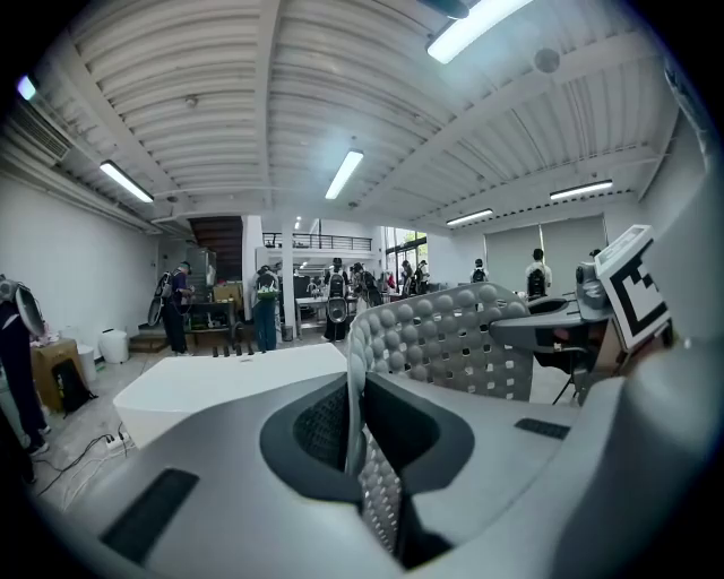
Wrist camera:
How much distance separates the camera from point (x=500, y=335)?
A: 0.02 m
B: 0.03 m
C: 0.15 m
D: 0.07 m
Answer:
C
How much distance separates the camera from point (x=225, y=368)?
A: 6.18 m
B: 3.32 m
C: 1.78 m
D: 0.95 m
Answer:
D
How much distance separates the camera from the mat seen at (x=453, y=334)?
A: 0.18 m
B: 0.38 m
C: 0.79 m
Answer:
A
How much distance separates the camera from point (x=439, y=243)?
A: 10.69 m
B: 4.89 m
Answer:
B
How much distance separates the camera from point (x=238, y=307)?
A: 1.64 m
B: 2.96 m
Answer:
B
